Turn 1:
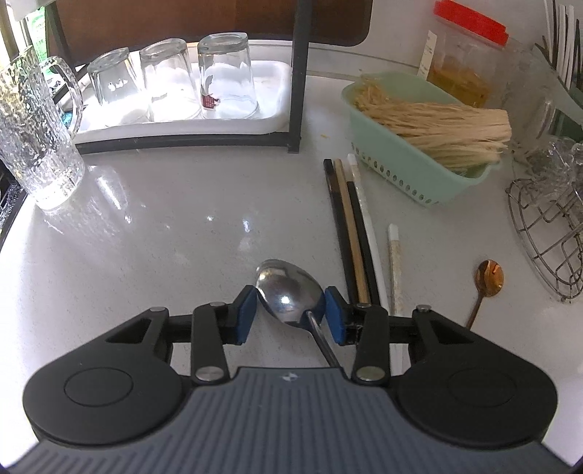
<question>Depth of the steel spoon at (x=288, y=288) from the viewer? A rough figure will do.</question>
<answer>15 cm.</answer>
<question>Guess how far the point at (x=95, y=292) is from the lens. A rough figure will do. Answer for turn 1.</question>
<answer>17 cm.</answer>
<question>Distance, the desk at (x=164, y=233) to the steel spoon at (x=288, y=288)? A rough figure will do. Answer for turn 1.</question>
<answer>11 cm.</answer>
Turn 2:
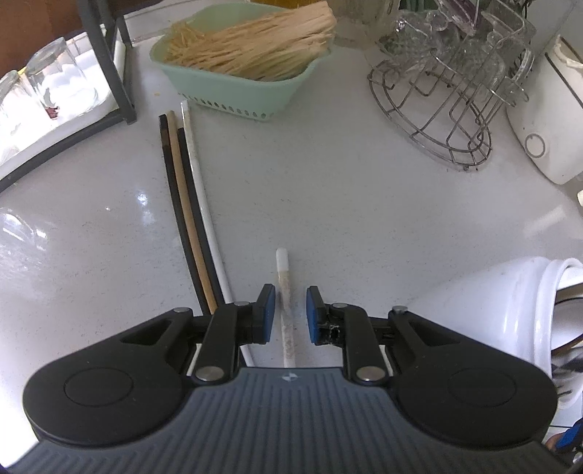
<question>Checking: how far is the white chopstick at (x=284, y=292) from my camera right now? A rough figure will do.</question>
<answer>18 cm.</answer>
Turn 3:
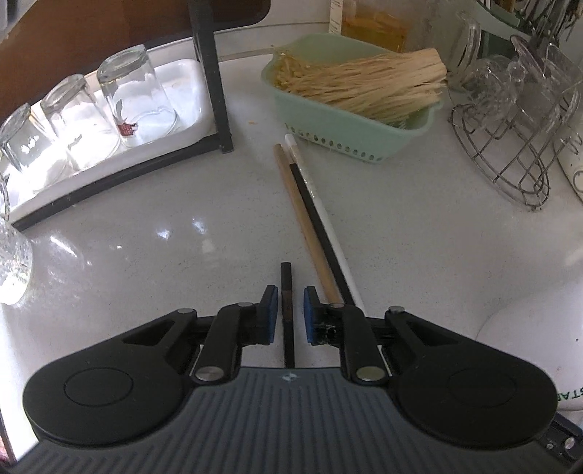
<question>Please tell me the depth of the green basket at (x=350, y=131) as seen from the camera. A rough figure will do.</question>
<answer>19 cm.</answer>
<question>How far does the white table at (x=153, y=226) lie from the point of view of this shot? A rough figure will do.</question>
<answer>20 cm.</answer>
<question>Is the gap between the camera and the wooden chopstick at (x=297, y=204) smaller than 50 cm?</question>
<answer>Yes.</answer>
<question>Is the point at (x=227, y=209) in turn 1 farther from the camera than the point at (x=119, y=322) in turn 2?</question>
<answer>Yes.</answer>
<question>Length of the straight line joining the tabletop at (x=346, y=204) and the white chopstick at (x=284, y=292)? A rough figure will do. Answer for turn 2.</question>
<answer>8 cm.</answer>
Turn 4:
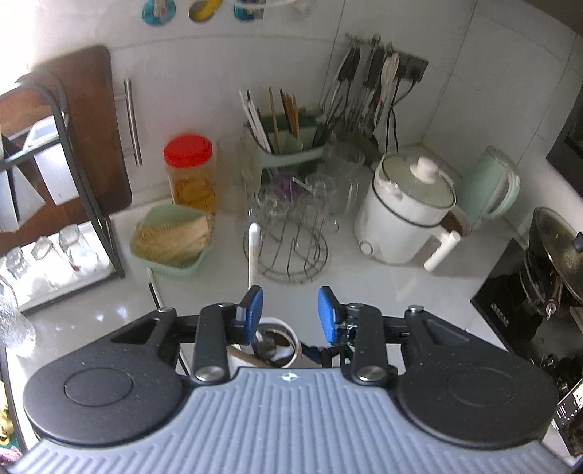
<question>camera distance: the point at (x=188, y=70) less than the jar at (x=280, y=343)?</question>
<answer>No.</answer>
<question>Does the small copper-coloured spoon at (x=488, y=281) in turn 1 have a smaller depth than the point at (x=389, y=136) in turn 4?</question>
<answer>Yes.</answer>
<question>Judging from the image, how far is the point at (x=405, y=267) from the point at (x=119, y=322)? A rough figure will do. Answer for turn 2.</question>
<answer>22 cm.</answer>
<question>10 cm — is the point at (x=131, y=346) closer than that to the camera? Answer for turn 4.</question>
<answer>Yes.</answer>
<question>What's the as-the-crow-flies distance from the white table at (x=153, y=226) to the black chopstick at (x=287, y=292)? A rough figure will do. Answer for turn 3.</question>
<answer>12 cm.</answer>
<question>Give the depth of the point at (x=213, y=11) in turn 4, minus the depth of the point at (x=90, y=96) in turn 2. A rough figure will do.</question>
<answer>12 cm.</answer>
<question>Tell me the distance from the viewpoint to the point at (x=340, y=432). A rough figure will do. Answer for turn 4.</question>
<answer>4 cm.</answer>
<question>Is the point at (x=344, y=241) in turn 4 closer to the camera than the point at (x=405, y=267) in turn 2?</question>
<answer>No.</answer>
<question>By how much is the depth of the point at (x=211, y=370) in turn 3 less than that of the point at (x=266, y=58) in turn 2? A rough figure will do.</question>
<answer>12 cm.</answer>
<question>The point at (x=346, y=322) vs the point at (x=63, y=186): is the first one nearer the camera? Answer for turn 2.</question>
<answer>Yes.</answer>
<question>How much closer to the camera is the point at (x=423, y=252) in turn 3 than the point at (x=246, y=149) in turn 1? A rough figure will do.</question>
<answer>5 cm.</answer>
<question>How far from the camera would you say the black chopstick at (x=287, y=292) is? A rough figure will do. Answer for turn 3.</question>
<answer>18 cm.</answer>
